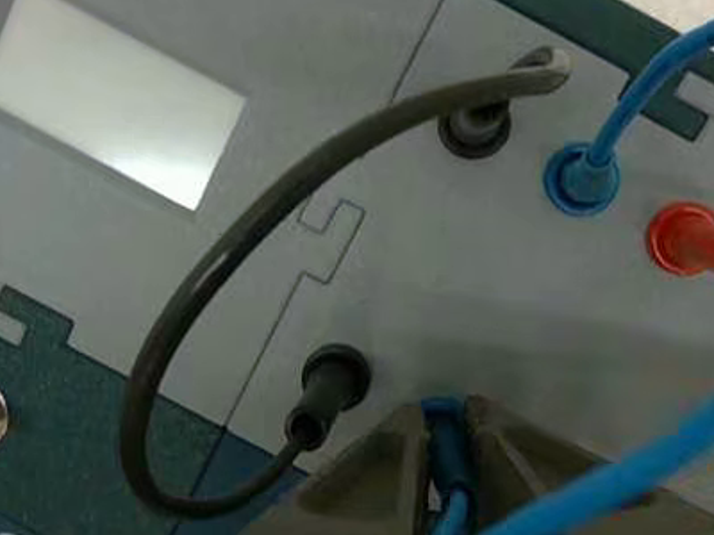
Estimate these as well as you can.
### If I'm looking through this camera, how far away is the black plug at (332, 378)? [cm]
~13.9 cm.

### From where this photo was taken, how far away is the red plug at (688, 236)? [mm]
~129 mm.

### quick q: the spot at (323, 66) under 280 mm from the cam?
Yes.

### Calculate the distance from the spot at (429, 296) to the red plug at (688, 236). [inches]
~1.9 in.

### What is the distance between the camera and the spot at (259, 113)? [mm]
~147 mm.

